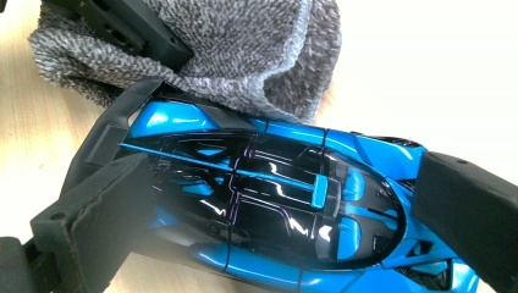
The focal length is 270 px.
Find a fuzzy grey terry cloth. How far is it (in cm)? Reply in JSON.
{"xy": [263, 43], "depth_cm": 11.3}
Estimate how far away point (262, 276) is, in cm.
8.6
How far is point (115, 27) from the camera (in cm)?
10.6
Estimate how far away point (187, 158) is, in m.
0.10
